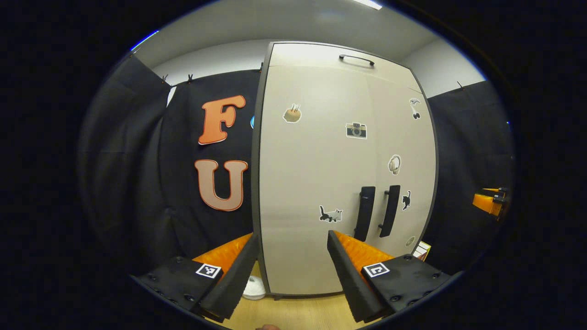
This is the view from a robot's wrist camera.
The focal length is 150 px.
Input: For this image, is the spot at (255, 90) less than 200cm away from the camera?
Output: Yes
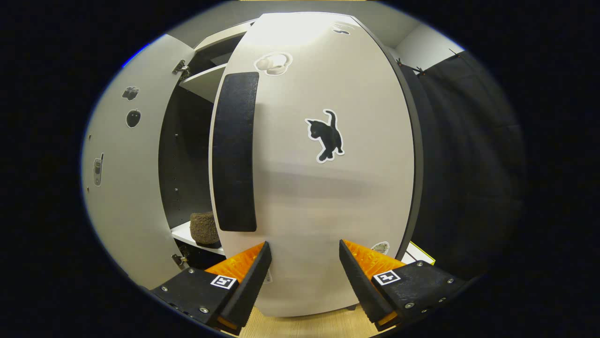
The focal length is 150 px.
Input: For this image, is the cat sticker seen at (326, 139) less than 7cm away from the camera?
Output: No
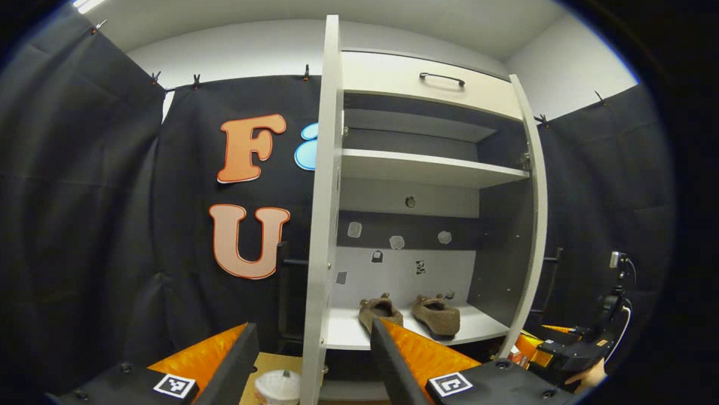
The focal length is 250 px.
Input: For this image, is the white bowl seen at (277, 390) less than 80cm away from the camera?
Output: Yes
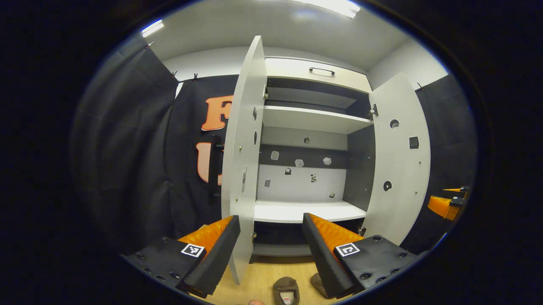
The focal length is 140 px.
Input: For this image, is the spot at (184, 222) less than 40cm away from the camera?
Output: No
